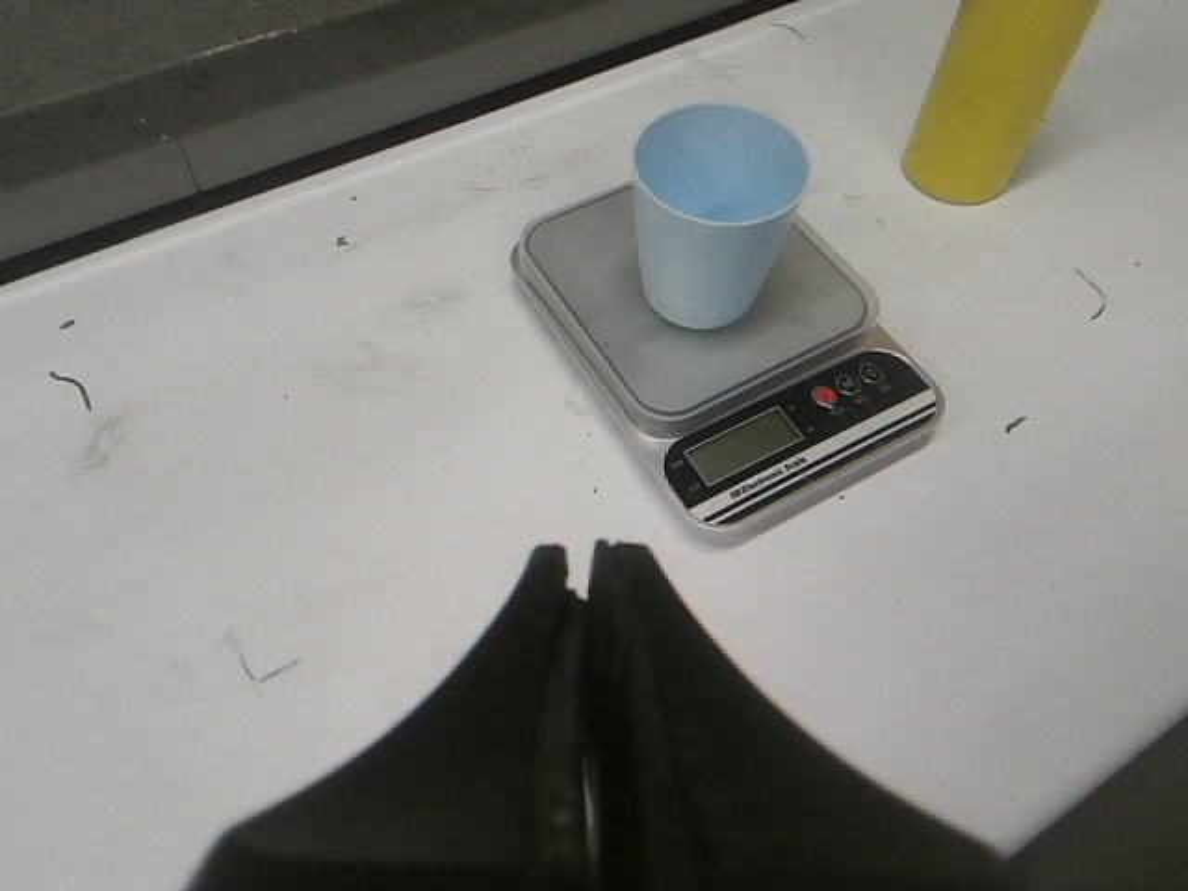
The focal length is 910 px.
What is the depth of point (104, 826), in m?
0.343
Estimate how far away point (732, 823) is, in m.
0.062
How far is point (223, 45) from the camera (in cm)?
46.2
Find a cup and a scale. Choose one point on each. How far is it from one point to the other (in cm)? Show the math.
Cup: at (719, 167), depth ≈ 42.1 cm
Scale: at (752, 418), depth ≈ 42.9 cm
Offset across the image ≈ 11.7 cm
Depth offset = 42.9 − 42.1 = 0.8 cm
Straight-line distance = √(offset across the image² + depth offset²) = √(11.7² + 0.8²) = 11.7 cm
